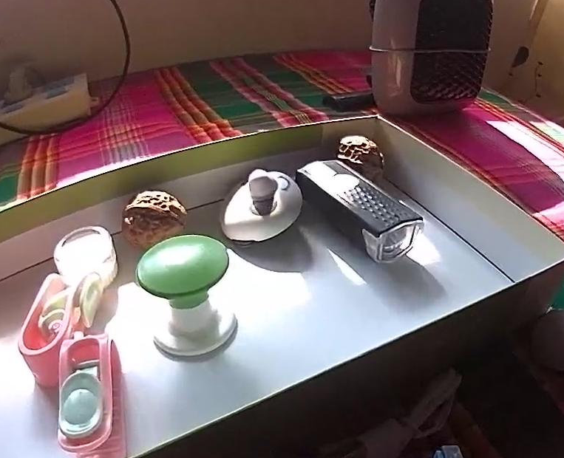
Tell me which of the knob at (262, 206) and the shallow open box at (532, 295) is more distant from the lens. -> It's the knob.
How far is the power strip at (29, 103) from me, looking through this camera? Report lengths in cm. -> That's 36.4 cm.
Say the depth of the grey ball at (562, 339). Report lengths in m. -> The grey ball at (562, 339) sits about 0.144 m away.
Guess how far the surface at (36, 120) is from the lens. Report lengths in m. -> 0.358 m from the camera.
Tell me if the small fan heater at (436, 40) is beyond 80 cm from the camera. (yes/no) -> No.
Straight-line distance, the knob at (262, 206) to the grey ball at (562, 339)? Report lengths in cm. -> Just about 13.8 cm.
